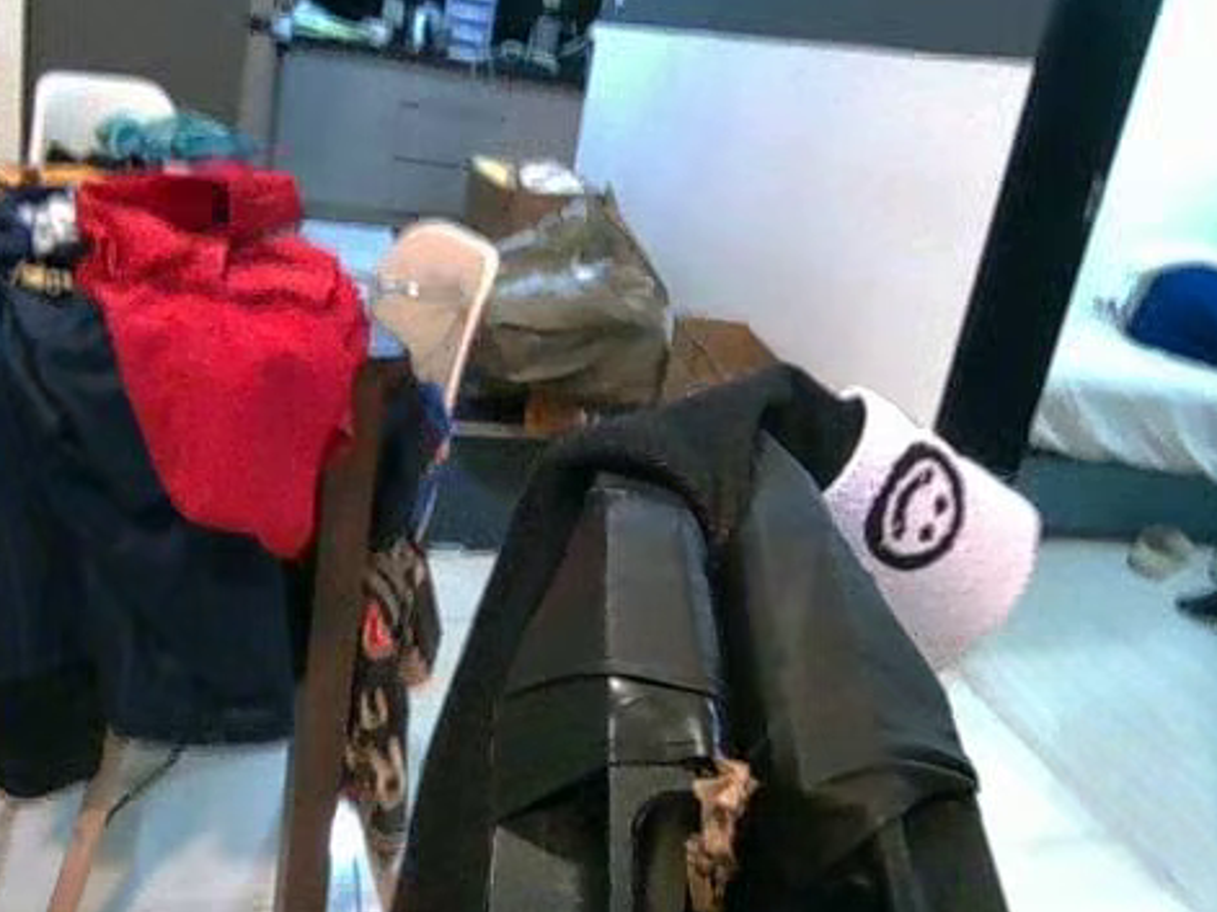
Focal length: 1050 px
**Question:** How wide is the fabric @ (236, 321) from the gripper's point of view, in inches? Tell me briefly.
**Answer:** Just about 6.8 in.

**Question:** Report the depth value at the fabric @ (236, 321). Report lengths in inches. Answer in a sentence.
**Answer:** I'd estimate 27.6 in.

